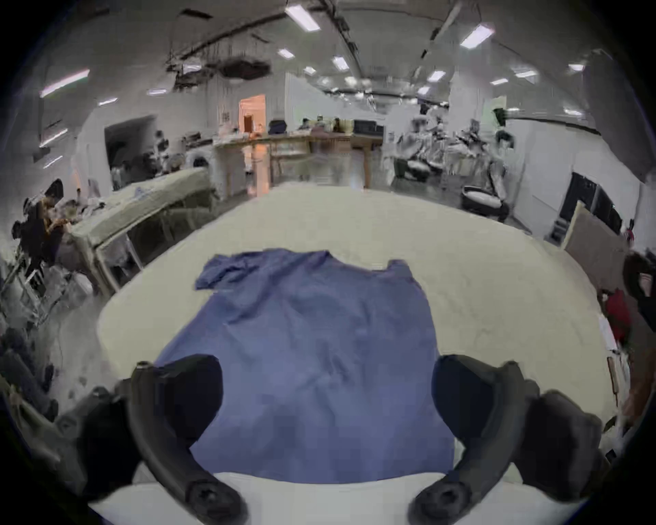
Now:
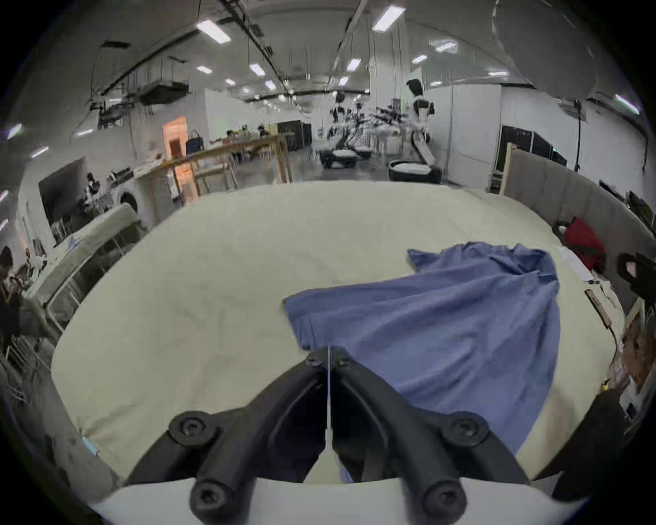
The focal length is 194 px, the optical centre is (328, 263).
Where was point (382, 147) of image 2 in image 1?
[456, 168]
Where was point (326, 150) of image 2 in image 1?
[401, 159]
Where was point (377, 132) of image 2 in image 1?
[452, 151]
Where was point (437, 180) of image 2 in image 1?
[504, 216]
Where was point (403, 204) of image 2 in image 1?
[491, 244]
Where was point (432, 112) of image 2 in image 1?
[511, 146]
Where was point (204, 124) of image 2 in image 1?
[282, 107]
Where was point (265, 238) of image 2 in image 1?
[386, 249]
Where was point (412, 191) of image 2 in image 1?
[495, 230]
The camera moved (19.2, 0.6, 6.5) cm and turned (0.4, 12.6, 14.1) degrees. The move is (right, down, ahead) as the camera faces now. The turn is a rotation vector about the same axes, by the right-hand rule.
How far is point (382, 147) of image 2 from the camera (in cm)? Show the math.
Same point in image 1: (456, 168)
Lens distortion: too large to triangulate
Estimated depth ≈ 354.8 cm
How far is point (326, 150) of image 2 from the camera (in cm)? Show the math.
Same point in image 1: (401, 159)
Lens distortion: too large to triangulate
Estimated depth ≈ 323.6 cm
